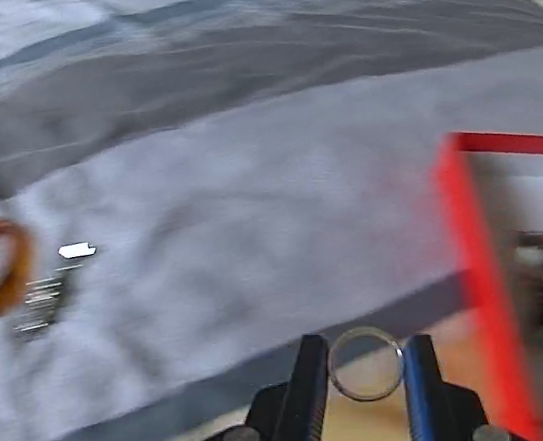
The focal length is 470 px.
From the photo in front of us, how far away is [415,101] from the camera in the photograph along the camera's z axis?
35.4 cm

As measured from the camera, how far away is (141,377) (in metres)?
0.221

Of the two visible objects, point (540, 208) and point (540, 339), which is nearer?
point (540, 339)

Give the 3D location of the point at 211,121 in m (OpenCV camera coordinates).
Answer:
(-0.046, -0.072, 0.342)

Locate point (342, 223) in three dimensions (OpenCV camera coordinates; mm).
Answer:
(42, 2, 278)

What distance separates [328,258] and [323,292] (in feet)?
0.073

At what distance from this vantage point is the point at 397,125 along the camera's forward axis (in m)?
0.334

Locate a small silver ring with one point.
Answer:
(365, 332)

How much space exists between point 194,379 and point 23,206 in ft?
0.584

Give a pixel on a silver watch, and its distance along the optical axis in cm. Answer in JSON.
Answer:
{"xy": [46, 303], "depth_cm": 25.1}

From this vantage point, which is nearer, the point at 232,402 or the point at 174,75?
the point at 232,402

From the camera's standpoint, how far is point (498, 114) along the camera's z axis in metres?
0.348

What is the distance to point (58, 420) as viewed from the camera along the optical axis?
20.7 centimetres

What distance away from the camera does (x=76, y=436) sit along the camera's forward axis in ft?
0.664

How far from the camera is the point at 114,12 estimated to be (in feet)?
1.632

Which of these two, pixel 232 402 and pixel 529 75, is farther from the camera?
pixel 529 75

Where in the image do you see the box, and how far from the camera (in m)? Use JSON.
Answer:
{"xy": [454, 208], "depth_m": 0.270}

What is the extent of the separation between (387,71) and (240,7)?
202 mm

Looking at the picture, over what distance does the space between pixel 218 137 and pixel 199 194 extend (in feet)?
0.179

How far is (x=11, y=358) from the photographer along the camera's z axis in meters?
0.230
